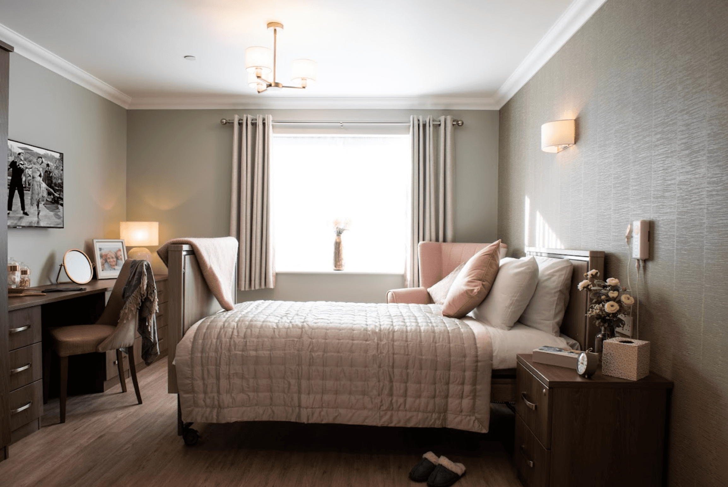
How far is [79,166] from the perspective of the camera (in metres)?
4.20

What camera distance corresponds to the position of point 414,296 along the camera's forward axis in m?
4.12

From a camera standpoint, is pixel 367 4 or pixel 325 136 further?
pixel 325 136

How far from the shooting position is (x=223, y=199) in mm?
5000

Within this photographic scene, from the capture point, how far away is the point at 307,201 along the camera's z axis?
5137mm

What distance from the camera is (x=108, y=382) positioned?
3.60 metres

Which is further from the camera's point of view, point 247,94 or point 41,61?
point 247,94

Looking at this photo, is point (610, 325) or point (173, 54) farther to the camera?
point (173, 54)

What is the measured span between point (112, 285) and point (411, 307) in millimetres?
2385

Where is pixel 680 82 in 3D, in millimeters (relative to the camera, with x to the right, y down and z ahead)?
(1285, -655, 1942)

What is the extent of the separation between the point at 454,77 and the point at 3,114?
10.7ft

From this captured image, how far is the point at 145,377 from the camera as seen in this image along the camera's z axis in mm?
3867

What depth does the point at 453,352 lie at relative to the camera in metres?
2.44

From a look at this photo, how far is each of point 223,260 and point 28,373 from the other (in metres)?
1.26

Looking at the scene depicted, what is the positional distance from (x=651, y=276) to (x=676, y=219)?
1.00 feet

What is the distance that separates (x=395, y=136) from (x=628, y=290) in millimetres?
3163

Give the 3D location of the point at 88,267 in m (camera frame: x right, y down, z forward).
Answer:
(-2.35, 0.21, 4.08)

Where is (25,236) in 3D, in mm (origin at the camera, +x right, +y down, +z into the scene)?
(-2520, -50, 3561)

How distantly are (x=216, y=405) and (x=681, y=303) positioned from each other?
7.28 feet

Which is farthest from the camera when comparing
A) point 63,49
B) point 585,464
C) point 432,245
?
point 432,245

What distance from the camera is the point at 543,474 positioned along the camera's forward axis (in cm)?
196

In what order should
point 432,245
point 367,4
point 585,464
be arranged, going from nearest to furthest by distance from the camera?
point 585,464
point 367,4
point 432,245

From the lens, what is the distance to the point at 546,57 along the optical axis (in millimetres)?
3504
